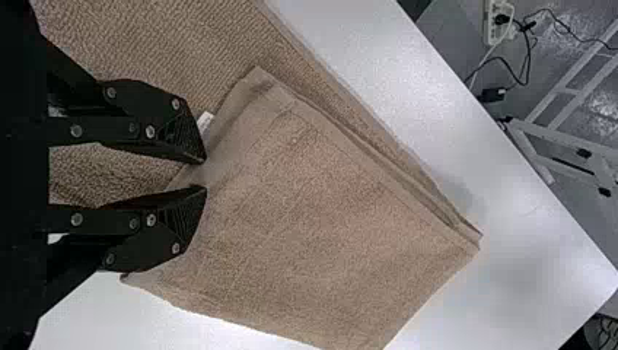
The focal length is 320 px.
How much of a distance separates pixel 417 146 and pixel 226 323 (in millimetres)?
221

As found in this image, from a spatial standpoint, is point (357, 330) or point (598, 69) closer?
point (357, 330)

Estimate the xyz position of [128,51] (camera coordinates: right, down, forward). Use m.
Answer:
(-0.098, -0.065, 0.167)

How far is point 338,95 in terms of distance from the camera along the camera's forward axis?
0.710ft

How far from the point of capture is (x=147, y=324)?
245 mm

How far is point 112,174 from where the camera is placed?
187mm

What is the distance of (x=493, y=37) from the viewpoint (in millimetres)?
1138

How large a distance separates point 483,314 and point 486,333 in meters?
0.05

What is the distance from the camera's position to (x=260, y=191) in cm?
21.7

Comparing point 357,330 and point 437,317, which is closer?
point 357,330

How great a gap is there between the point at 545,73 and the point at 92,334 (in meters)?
1.69

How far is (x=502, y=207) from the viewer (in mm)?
331

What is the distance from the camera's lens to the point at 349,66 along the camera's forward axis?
216mm

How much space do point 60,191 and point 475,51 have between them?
132.6 centimetres

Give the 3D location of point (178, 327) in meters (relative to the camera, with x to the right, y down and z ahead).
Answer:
(-0.110, 0.125, 0.255)

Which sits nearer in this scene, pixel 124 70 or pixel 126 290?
pixel 124 70

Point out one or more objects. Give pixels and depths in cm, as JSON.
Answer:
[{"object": "small white tag", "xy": [204, 120], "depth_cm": 19.5}]

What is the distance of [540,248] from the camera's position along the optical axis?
387 mm
